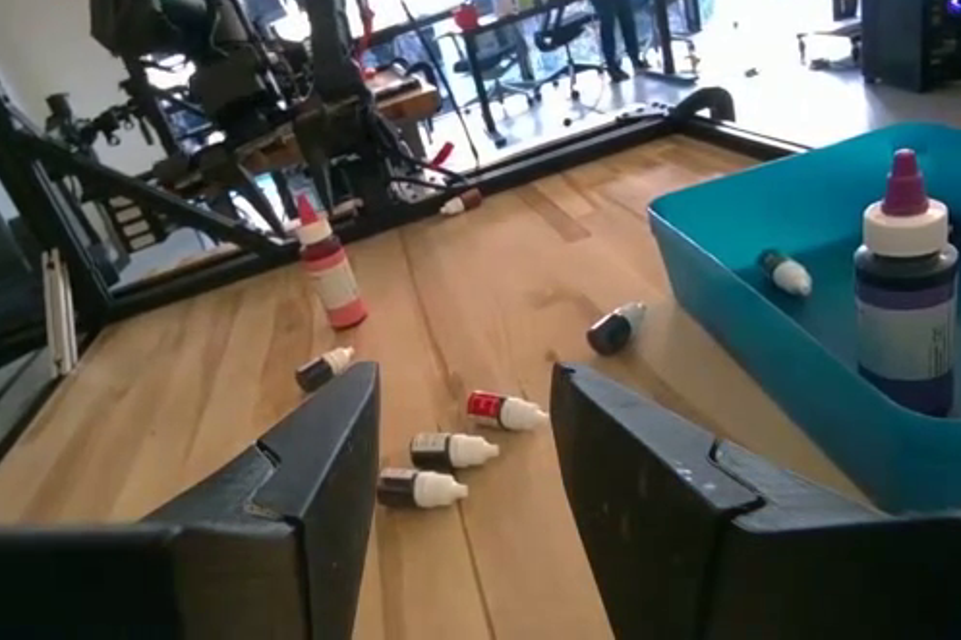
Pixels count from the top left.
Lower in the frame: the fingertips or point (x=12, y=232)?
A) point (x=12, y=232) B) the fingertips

B)

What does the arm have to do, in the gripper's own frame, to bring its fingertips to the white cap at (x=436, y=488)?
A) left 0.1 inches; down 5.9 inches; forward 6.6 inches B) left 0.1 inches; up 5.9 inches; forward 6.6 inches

A)

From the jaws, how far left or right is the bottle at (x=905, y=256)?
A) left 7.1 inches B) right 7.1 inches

B)

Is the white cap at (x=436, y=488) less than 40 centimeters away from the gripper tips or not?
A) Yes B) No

A)

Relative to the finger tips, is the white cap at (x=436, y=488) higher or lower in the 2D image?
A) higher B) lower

B)

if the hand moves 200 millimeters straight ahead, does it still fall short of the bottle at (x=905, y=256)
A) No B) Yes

A)

